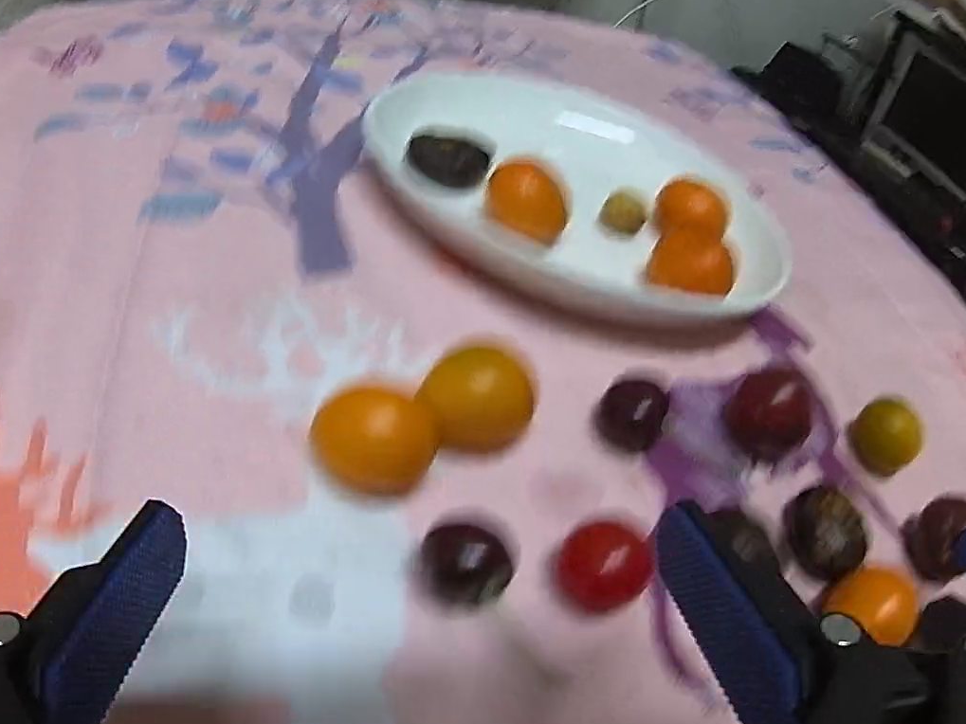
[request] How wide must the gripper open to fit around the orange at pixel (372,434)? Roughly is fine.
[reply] 4 centimeters
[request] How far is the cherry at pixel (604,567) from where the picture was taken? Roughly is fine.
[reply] 15 centimeters
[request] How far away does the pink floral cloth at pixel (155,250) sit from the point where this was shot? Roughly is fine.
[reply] 24 centimeters
